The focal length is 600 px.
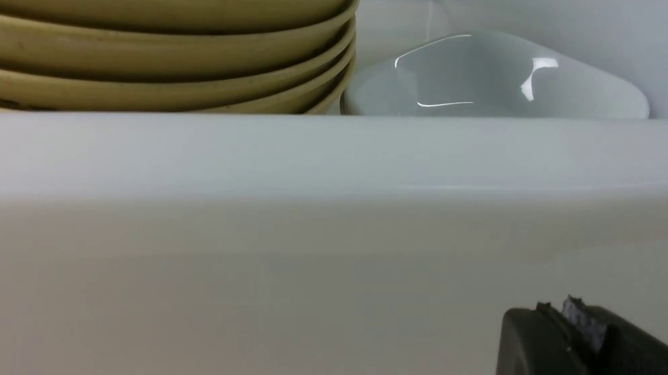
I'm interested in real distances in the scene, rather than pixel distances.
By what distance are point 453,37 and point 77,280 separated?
0.862 ft

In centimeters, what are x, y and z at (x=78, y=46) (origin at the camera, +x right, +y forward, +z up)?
(-8.4, 19.9, 4.6)

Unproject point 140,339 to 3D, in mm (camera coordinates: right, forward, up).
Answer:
(-58, 181, -46)

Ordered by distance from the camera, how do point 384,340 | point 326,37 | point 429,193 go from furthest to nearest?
1. point 326,37
2. point 384,340
3. point 429,193

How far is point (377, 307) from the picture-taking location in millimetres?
176

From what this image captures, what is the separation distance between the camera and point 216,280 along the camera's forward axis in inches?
6.26

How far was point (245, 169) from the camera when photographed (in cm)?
13.6

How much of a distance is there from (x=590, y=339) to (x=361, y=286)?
0.07 m

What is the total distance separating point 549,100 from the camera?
12.64 inches

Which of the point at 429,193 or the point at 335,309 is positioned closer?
the point at 429,193

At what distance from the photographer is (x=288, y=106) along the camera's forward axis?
0.25 metres

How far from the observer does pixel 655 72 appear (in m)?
0.29

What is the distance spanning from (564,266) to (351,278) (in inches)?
2.26

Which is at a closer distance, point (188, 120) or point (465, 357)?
point (188, 120)

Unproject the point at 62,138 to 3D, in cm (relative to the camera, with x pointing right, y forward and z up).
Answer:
(-6.2, 13.8, 1.1)

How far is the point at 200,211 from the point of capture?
0.14 m

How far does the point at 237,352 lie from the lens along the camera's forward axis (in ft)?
0.63

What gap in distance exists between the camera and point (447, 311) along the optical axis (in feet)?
0.59

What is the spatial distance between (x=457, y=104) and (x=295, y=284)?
0.648 ft

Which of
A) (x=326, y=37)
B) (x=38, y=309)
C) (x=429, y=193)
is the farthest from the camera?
(x=326, y=37)

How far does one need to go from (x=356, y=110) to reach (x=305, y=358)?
0.13 m

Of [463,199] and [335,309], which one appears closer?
[463,199]

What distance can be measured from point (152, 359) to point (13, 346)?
1.58 inches
